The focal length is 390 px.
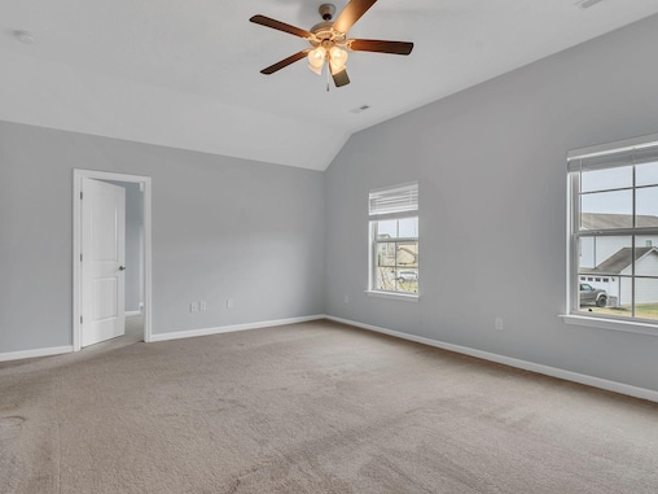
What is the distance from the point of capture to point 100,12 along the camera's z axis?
2.87 metres

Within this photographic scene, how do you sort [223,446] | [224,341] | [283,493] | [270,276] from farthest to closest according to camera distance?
[270,276]
[224,341]
[223,446]
[283,493]

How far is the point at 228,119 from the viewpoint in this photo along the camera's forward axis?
5.07 metres

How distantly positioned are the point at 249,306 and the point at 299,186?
6.86 ft

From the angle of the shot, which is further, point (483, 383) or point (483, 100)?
point (483, 100)

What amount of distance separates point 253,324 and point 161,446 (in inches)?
137

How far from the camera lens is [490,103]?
167 inches

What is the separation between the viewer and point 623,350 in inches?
131

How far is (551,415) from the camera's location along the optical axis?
9.51 ft

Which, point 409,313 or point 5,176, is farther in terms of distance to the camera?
point 409,313

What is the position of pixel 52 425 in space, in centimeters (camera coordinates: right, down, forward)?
(-188, 121, 257)

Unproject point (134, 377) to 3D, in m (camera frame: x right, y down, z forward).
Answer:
(-1.82, 1.22, 3.56)

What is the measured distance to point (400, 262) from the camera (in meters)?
5.42

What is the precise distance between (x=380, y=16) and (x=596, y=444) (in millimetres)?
3293

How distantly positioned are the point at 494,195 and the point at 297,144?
9.78 ft

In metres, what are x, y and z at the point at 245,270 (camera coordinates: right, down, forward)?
(-1.25, 0.35, 5.75)

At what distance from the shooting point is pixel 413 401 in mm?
3114

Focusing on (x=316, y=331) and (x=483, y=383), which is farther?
(x=316, y=331)

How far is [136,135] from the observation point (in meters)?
4.76

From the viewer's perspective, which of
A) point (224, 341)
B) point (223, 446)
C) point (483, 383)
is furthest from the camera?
point (224, 341)

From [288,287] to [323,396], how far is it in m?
3.13

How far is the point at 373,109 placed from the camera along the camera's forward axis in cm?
507

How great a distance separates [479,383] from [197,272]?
3724mm
